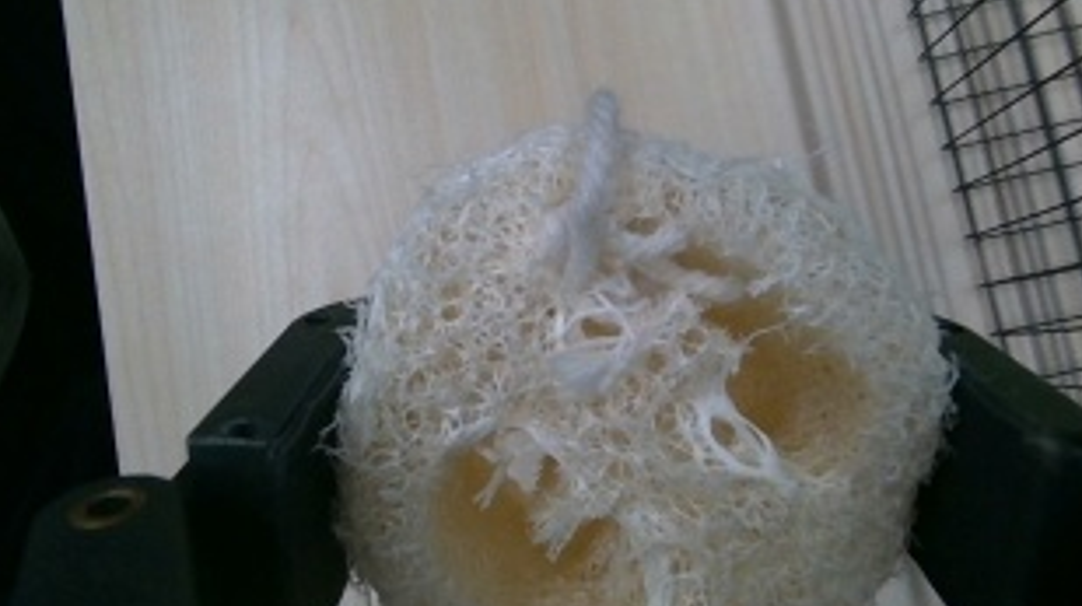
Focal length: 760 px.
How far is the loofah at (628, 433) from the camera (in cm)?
6.5
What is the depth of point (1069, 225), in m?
0.209
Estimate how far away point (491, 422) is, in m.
0.061
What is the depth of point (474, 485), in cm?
6.4
